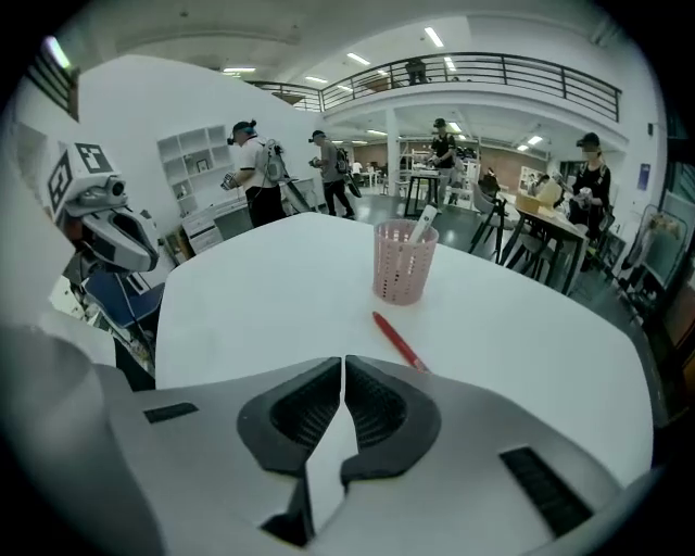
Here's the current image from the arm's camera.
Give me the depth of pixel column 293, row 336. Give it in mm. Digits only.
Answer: 216
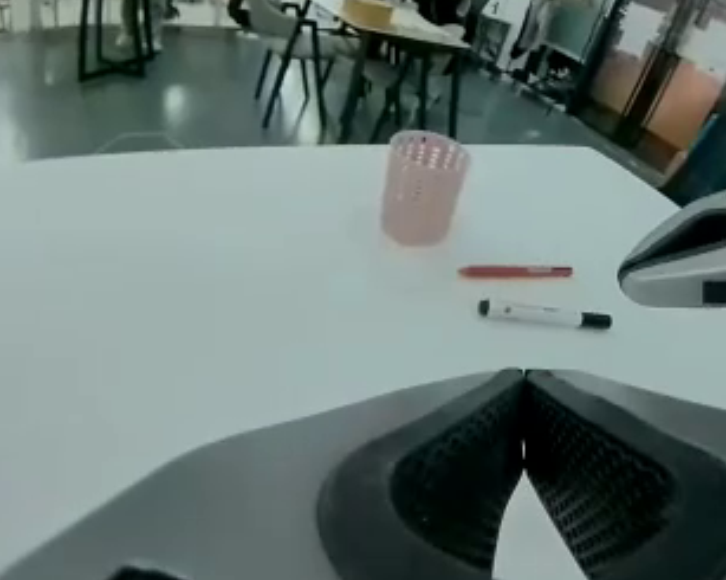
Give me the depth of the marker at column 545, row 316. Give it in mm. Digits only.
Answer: 333
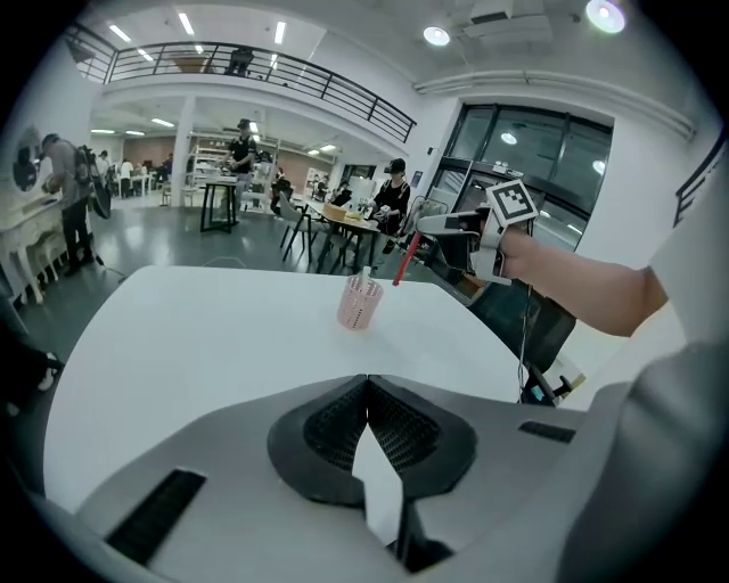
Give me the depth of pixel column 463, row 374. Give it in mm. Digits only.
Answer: 391
